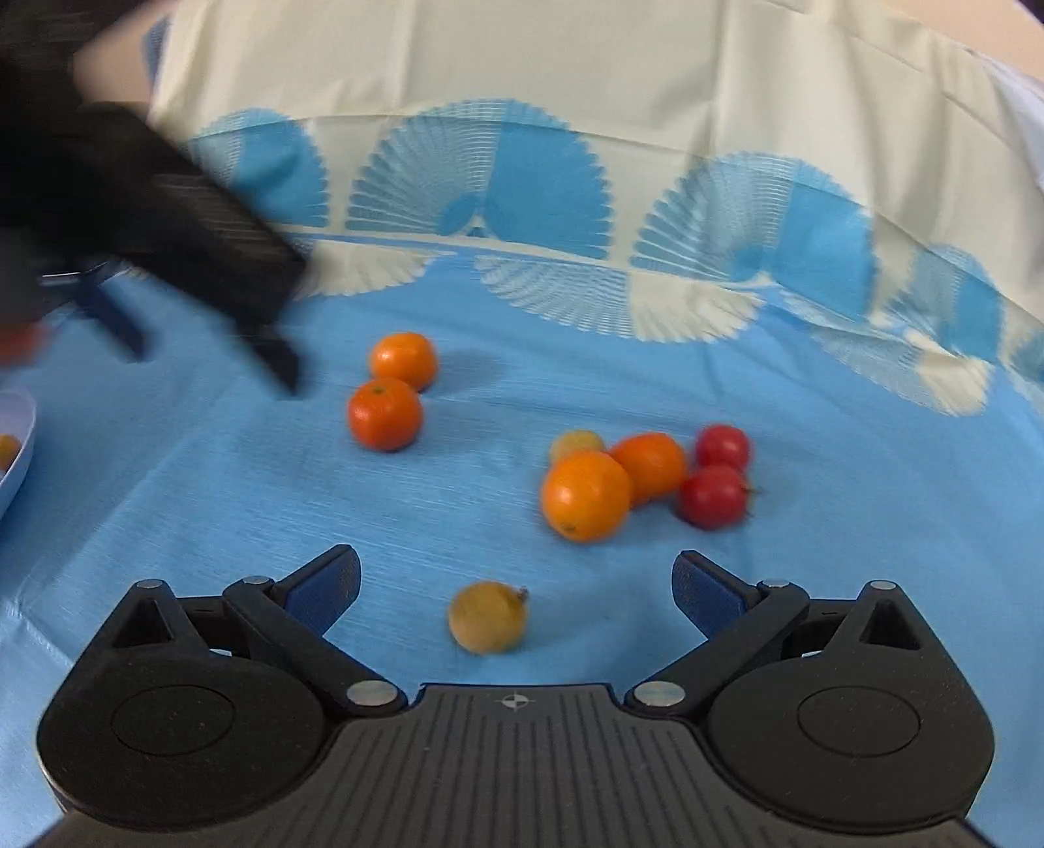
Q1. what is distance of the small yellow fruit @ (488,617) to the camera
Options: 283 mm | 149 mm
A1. 149 mm

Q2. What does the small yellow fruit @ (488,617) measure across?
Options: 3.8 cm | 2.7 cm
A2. 2.7 cm

